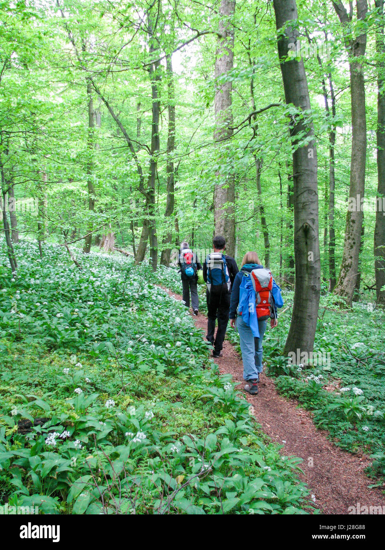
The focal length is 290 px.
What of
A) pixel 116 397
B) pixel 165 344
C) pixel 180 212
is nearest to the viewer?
pixel 116 397

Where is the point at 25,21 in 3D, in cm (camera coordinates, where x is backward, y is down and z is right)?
(-604, -527, -347)

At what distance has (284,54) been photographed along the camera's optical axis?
468 cm

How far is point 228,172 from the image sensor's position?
193 inches

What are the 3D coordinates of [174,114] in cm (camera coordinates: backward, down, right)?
(-1597, -881, -101)

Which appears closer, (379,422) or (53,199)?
(379,422)

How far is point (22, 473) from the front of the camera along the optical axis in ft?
7.43

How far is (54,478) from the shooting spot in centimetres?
223

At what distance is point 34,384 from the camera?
3.48 metres

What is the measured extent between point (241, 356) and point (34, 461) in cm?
472

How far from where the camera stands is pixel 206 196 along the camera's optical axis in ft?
22.2

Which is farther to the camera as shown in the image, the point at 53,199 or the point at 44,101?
the point at 53,199

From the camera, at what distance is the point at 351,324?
25.9 ft

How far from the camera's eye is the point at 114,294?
8.09 meters

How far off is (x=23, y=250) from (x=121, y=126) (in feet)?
23.9

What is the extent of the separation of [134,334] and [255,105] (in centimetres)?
1176

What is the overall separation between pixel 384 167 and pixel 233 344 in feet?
31.4

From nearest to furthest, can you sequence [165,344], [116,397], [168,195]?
[116,397], [165,344], [168,195]

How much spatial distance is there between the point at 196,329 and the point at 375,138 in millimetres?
13903

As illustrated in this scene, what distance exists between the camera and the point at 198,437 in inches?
120

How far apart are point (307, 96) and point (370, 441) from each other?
5.07 metres

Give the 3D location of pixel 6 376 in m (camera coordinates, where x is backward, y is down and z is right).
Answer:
(-3.52, 1.23, -2.25)

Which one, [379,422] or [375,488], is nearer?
[375,488]
